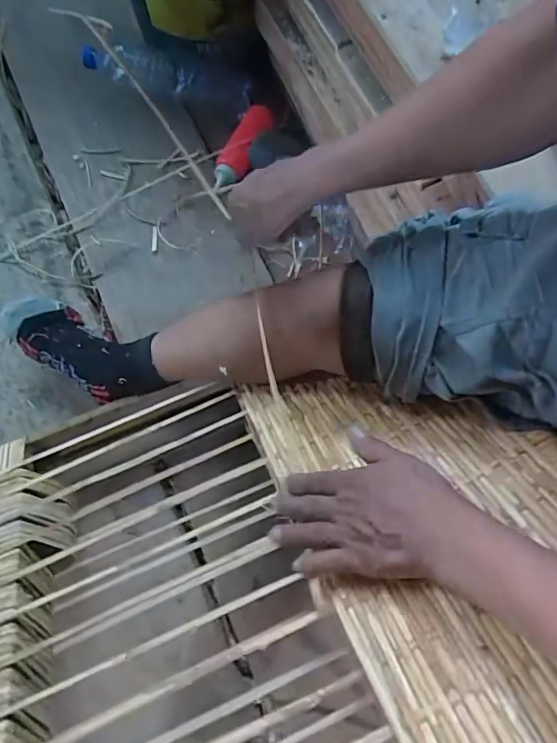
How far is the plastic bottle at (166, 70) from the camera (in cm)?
83.9
